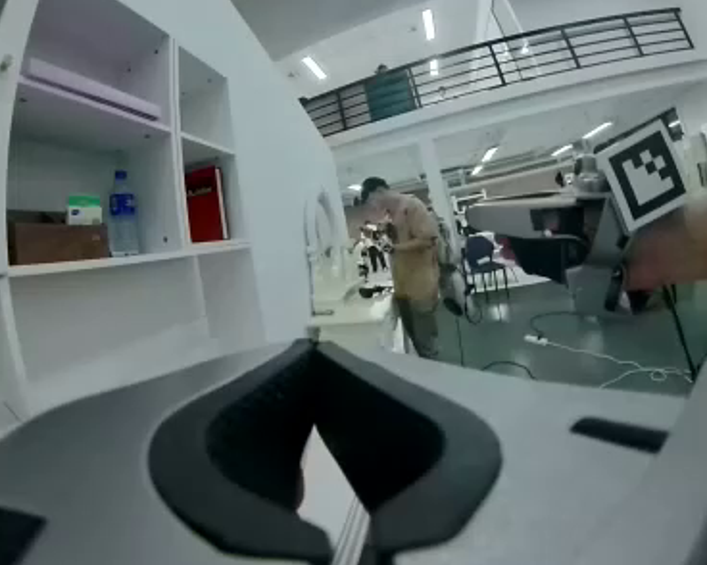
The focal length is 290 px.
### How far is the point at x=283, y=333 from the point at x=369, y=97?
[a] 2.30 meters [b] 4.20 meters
[b]

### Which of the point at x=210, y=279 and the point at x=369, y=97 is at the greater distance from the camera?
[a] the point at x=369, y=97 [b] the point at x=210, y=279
[a]

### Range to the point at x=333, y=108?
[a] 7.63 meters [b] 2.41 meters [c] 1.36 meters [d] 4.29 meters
[d]

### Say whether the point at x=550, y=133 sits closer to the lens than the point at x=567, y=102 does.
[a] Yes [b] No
[b]

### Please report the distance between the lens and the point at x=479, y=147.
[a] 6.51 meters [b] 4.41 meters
[b]

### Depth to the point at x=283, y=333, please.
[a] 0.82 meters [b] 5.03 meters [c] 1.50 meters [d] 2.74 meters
[c]

